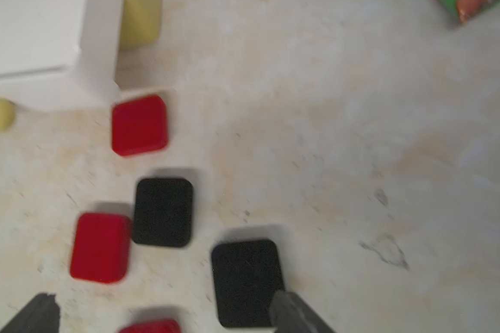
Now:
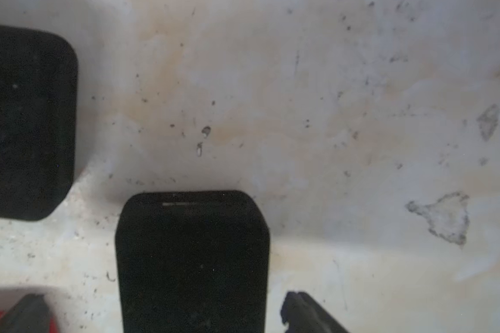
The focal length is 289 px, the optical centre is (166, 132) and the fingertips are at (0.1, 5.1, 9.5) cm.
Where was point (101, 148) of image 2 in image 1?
[202, 225]
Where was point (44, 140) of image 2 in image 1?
[184, 211]
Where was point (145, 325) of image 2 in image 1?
[226, 306]
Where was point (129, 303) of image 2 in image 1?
[217, 296]
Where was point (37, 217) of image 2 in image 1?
[180, 244]
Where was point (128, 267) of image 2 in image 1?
[216, 278]
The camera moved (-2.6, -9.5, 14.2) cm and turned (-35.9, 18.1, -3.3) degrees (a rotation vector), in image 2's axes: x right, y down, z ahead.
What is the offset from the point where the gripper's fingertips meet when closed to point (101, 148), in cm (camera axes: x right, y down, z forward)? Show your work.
Match in image 1: (202, 225)
Lens distortion: small, but non-square pixels can throw off triangulation
Estimated depth ≈ 10.9 cm
Right of the camera = (x − centre x) × depth ÷ focal length = (101 − 166) × 10.9 ÷ 289 = -2.5 cm
Down from the camera = (y − centre y) × depth ÷ focal length = (148 − 132) × 10.9 ÷ 289 = 0.6 cm
From the fingertips = (right, down, depth) − fingertips = (-2.5, 0.6, 10.9) − (0.1, 5.1, 9.5) = (-2.6, -4.5, 1.4) cm
If I closed now, would that point be between the fingertips? no
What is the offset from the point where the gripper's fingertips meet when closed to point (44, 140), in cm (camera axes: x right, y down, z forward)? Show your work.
Match in image 1: (184, 211)
Lens distortion: small, but non-square pixels can throw off triangulation
Estimated depth ≈ 8.5 cm
Right of the camera = (x − centre x) × depth ÷ focal length = (44 − 166) × 8.5 ÷ 289 = -3.6 cm
Down from the camera = (y − centre y) × depth ÷ focal length = (140 − 132) × 8.5 ÷ 289 = 0.2 cm
From the fingertips = (right, down, depth) − fingertips = (-3.6, 0.2, 8.5) − (0.1, 5.1, 9.5) = (-3.7, -4.9, -1.0) cm
If I closed now, would that point be between the fingertips? no
